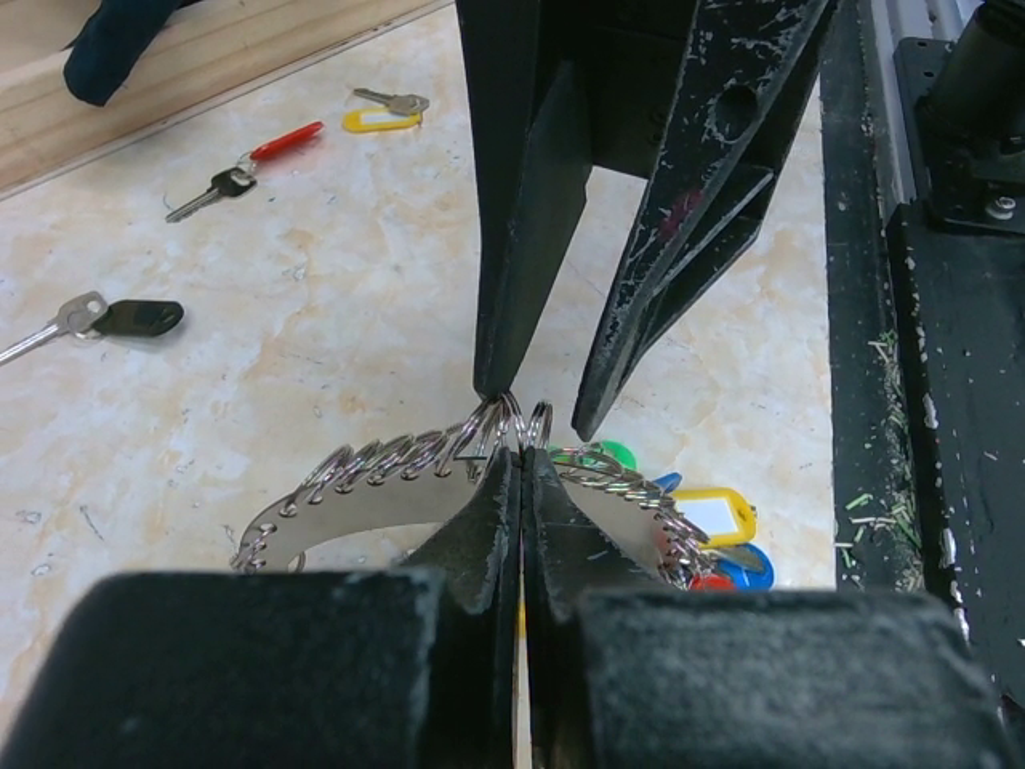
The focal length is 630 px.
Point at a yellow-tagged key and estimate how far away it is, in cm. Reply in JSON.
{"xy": [716, 511], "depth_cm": 24.3}
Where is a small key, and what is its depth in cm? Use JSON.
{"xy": [233, 183], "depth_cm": 35.4}
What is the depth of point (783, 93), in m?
0.129
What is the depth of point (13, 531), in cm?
24.1
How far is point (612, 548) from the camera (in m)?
0.091
